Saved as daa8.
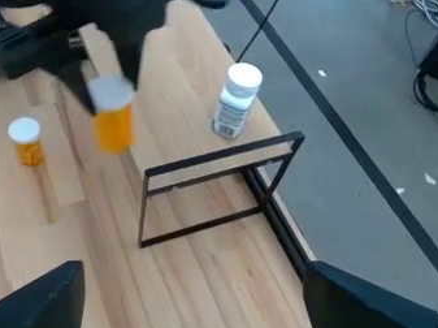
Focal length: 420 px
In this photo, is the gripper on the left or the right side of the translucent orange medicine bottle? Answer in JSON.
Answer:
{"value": "right"}
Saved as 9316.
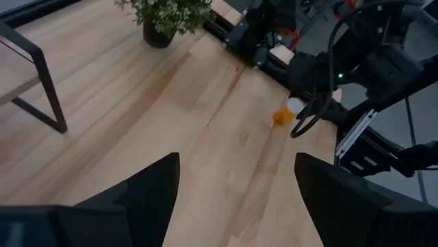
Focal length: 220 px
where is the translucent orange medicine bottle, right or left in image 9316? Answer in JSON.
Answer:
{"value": "right"}
